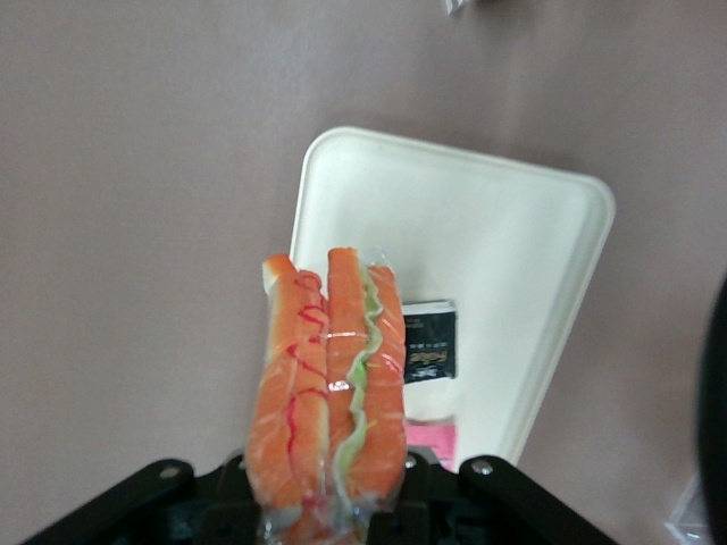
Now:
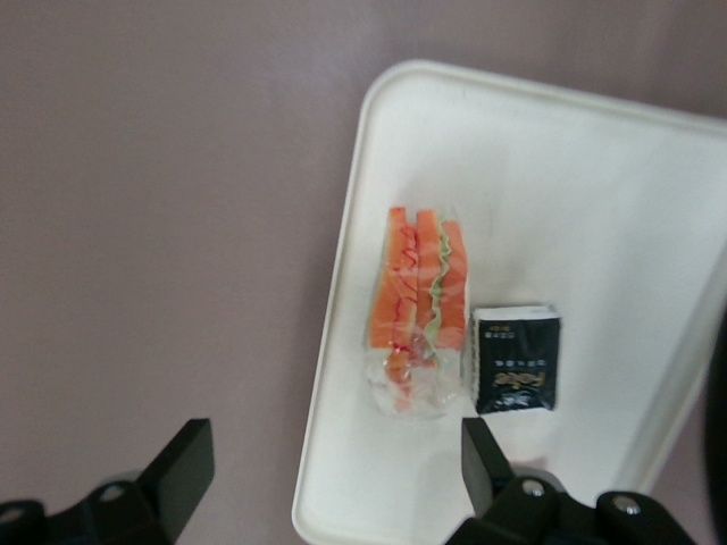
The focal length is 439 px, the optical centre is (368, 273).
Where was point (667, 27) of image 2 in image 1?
[521, 104]
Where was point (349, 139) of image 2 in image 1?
[295, 181]
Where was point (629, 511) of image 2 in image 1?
on the gripper
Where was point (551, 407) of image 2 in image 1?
[453, 376]
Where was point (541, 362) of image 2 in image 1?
[443, 344]
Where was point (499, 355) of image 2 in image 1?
[412, 340]
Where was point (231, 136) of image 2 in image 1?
[201, 179]
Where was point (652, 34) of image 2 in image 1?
[512, 108]
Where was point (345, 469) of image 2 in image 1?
hidden
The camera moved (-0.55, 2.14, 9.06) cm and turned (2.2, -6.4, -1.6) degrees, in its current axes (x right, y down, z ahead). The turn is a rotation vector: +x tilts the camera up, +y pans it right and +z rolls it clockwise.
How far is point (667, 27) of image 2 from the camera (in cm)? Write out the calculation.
Same point in image 1: (521, 104)
Lens distortion: small
Without the rotation = (521, 104) rotated by (-2.2, 6.4, 1.6) degrees = (581, 121)
Disparity in y = 121 − 27 = 94 px
Pixels from centre = 121 − 273 = -152 px
Depth = (focal length × move down − pixels from centre × move ahead) / disparity = (439 × 2.14 − (-152) × 9.06) / 94 = (939.46 − (-1377.12)) / 94 = 2316.58 / 94 = 24.6 cm
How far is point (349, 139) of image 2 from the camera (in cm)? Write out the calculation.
Same point in image 1: (295, 181)
Lens distortion: small
Without the rotation = (295, 181) rotated by (-2.2, 6.4, 1.6) degrees = (347, 198)
Disparity in y = 198 − 139 = 59 px
Pixels from centre = 198 − 273 = -75 px
Depth = (focal length × move down − pixels from centre × move ahead) / disparity = (439 × 2.14 − (-75) × 9.06) / 59 = (939.46 − (-679.5)) / 59 = 1618.96 / 59 = 27.4 cm
